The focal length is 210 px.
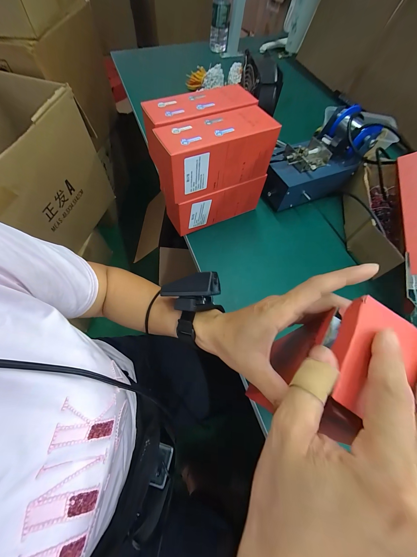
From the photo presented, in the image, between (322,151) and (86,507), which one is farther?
(322,151)

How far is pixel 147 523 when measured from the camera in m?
0.298

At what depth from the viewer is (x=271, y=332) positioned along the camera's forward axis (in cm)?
19.2

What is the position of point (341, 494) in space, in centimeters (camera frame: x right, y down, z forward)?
(5.9, 9.8, 10.0)

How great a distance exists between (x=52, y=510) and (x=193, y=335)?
0.173 m

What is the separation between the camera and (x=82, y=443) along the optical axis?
168 millimetres

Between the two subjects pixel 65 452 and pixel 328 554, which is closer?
pixel 328 554

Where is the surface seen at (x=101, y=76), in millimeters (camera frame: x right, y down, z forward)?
(-500, -922, 951)

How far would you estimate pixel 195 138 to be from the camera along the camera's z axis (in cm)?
31.0

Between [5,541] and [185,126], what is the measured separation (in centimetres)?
45.4

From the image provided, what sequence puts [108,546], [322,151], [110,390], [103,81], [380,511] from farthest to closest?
[103,81], [322,151], [108,546], [110,390], [380,511]

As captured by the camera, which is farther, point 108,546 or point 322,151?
point 322,151

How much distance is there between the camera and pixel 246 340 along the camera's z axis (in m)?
0.203

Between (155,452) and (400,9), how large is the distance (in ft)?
3.871

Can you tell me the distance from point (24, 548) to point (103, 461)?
6.3 centimetres

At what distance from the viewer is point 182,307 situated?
0.247 metres

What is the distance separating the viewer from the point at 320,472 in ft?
0.354

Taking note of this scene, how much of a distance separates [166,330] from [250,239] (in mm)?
313

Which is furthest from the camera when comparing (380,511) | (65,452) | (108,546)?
(108,546)

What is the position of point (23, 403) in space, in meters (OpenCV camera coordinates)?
(-0.137, 0.091, 0.144)

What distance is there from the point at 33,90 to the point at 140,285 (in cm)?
79.5

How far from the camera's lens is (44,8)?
26.91 inches

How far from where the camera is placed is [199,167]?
32.8cm
